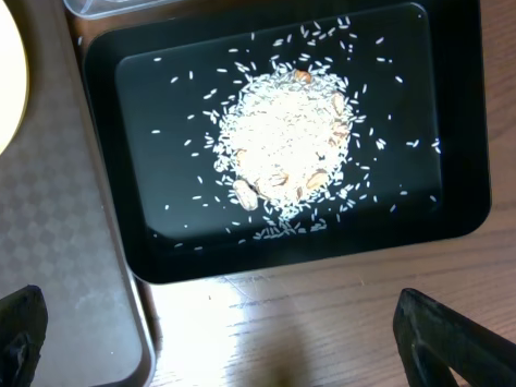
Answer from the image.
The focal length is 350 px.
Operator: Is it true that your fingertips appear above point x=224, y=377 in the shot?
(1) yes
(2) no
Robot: (1)
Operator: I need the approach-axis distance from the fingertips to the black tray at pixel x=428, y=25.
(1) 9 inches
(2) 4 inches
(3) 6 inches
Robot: (1)
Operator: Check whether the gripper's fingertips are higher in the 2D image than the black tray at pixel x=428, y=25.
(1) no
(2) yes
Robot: (1)
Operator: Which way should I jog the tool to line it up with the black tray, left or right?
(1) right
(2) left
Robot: (1)
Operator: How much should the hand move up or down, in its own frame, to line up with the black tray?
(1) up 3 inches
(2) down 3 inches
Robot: (1)
